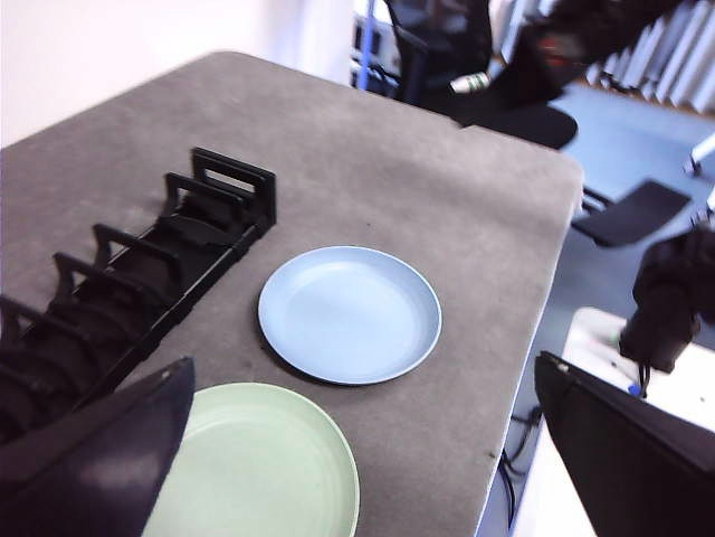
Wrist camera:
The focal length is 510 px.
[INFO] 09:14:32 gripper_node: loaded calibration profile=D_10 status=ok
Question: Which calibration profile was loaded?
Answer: The loaded calibration profile was D_10.

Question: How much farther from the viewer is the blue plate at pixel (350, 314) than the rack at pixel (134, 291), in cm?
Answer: Around 9.9 cm deeper.

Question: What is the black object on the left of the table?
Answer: It is a black rack with a row of upright dividers.

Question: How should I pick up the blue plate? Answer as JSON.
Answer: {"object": "blue plate", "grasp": "pinch the rim from one side", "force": "gentle", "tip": "keep it level while lifting"}

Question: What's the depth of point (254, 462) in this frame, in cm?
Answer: It's roughly 43.8 cm from the lens.

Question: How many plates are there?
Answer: Two plates

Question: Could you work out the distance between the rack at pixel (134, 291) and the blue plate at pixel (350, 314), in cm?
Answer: About 22.4 cm, straight-line.

